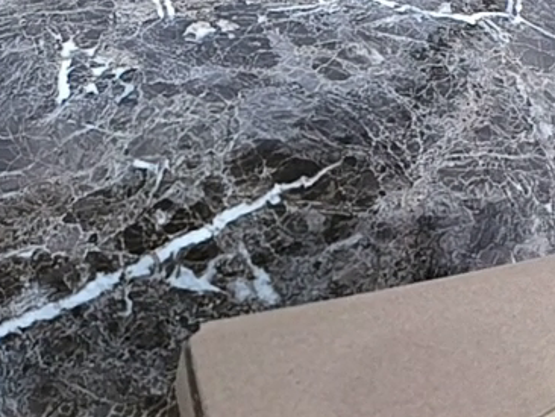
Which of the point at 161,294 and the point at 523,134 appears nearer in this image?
the point at 161,294

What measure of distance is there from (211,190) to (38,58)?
0.368 ft

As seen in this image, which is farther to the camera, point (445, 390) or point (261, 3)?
point (261, 3)

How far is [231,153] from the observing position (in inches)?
9.00

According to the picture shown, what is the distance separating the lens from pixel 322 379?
97mm

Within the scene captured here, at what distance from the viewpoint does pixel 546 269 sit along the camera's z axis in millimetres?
133

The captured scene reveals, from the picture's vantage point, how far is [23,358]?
0.581 ft

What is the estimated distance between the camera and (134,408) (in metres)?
0.179

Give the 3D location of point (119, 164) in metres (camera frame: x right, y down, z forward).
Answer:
(-0.068, -0.019, 0.217)

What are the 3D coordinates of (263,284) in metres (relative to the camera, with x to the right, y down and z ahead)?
(-0.006, 0.030, 0.208)

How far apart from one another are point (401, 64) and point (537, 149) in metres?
0.091

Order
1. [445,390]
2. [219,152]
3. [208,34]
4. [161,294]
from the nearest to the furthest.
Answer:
[445,390], [161,294], [219,152], [208,34]

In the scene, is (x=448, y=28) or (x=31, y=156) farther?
(x=448, y=28)

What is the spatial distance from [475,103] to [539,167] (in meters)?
0.050

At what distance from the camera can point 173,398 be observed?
7.21 inches

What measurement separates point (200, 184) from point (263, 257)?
4.1 centimetres

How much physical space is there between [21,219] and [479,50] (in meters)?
0.266

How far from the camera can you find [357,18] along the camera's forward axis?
27.9cm

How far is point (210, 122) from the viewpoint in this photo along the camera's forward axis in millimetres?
233

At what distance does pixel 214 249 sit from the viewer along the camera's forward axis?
8.26 inches

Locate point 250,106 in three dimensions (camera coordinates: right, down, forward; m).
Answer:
(-0.012, -0.048, 0.241)

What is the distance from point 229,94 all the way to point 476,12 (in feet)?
0.593

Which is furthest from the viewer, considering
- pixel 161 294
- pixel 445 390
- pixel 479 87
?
pixel 479 87
